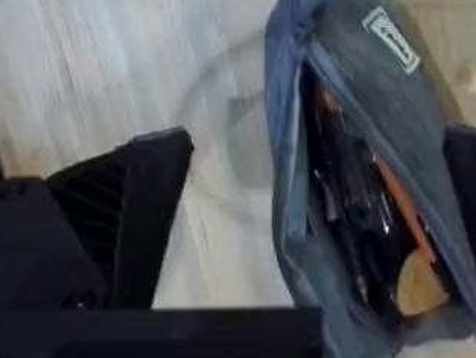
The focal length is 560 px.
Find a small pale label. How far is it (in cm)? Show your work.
Position in the image: (379, 26)
Edges: (370, 14), (413, 69)
Size in pixels = √((413 − 370)² + (69 − 14)²) = 70 px
Real size ≈ 3.8 cm
Distance = focal length × real size ÷ size in pixels = 560 × 3.8 ÷ 70 = 30.4 cm
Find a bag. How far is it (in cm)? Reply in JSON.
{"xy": [339, 44], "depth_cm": 26.6}
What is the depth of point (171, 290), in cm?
39.8
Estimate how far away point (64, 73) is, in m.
0.37
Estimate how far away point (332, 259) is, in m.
0.33
